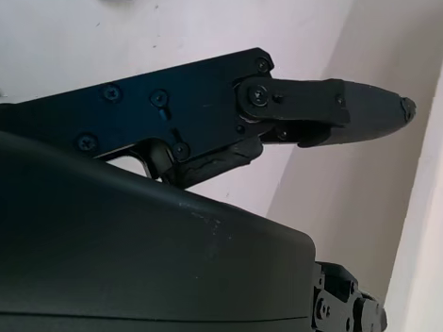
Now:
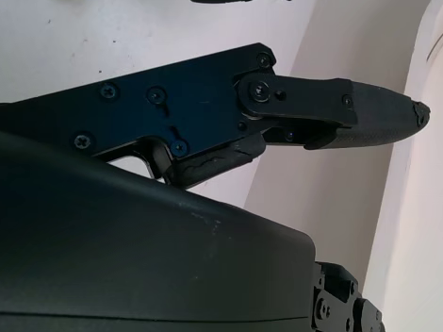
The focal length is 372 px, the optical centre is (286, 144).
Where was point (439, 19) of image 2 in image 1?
out of view
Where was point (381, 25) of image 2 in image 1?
[408, 52]
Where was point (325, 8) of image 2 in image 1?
[353, 33]
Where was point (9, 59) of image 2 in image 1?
[61, 55]
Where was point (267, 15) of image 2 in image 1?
[296, 34]
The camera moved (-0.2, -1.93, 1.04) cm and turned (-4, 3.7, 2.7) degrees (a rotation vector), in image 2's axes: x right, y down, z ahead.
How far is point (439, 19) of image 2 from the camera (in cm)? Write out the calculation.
In image 1: out of view, so can't triangulate
Estimated depth ≈ 93.5 cm
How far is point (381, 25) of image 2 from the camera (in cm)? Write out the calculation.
In image 1: (408, 52)
Lens distortion: small
With the camera's turn undone = (408, 52) rotated by (4, -3.7, -2.7) degrees = (379, 21)
Parallax in y = 21 - 25 = -4 px, too small to triangulate
Estimated depth ≈ 116.9 cm
